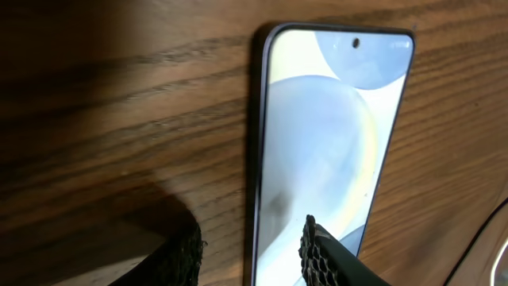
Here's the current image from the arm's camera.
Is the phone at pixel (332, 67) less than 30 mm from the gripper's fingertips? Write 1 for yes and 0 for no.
0

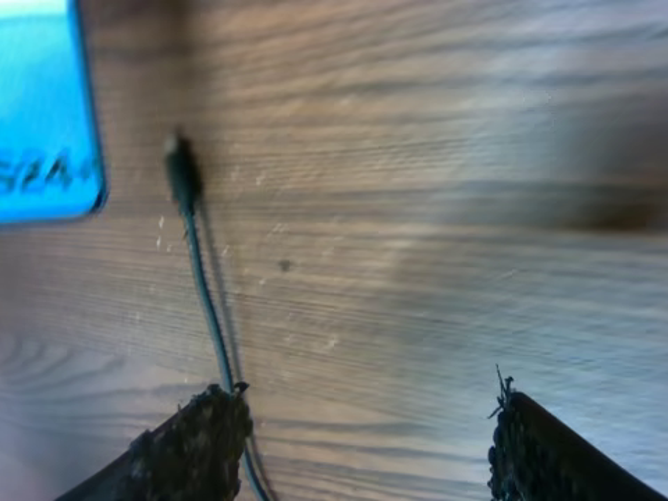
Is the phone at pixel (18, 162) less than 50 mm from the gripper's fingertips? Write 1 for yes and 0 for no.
0

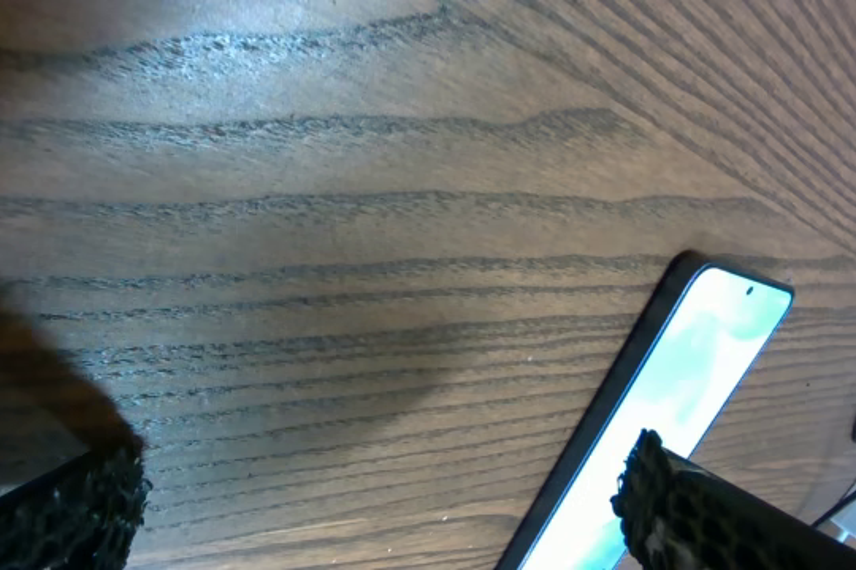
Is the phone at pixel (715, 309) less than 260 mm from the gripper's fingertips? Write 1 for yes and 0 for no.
1

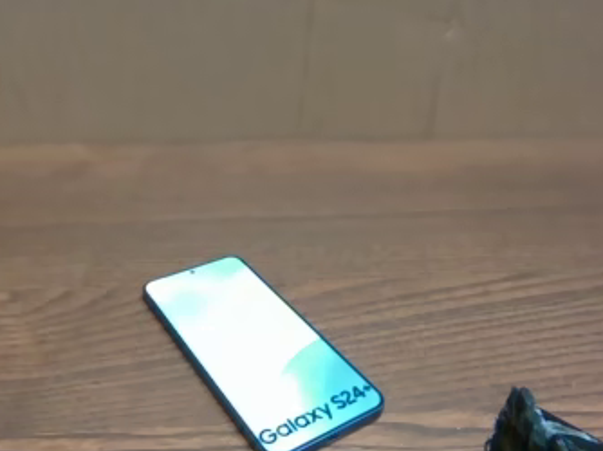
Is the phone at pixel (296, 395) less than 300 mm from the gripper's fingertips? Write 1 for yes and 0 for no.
1

